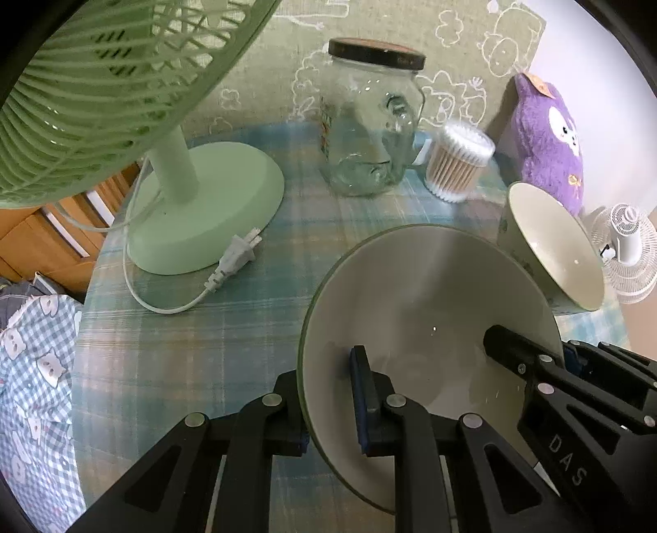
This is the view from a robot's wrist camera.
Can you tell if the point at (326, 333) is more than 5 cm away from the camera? yes
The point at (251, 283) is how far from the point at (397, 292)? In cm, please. 10.4 cm
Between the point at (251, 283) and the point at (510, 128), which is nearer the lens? the point at (251, 283)
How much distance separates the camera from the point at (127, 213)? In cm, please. 17.8 cm
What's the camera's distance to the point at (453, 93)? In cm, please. 22.7 cm
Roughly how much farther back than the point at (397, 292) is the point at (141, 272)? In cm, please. 4.5 cm
